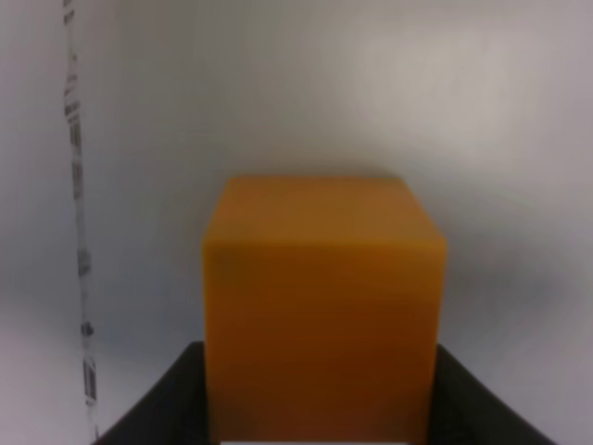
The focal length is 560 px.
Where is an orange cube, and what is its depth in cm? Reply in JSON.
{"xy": [320, 316], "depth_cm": 9.7}
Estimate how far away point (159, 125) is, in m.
0.14
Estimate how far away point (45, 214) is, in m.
0.15
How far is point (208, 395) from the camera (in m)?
0.10
